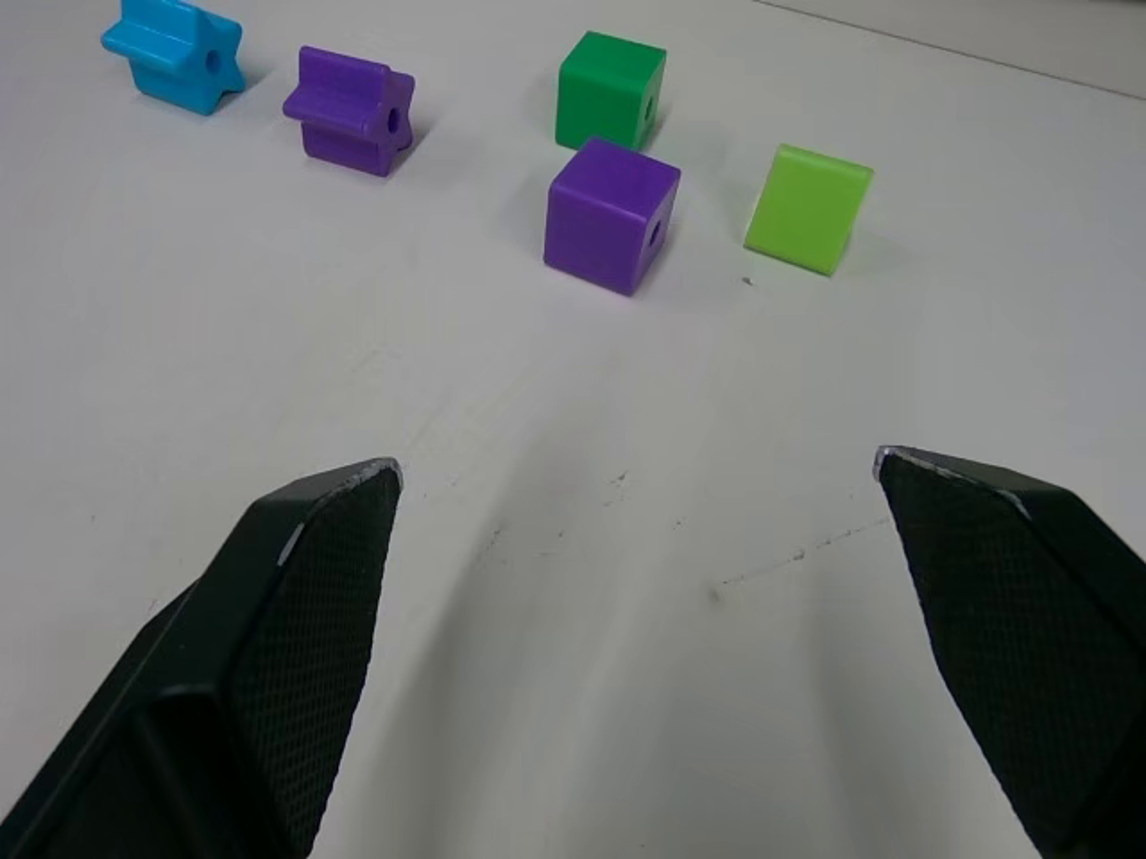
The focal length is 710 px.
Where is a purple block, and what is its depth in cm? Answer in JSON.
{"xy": [348, 102], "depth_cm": 21.3}
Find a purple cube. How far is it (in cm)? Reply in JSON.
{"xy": [611, 197], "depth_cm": 18.4}
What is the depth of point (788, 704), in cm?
13.0
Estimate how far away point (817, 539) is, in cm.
15.3
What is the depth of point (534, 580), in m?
0.145
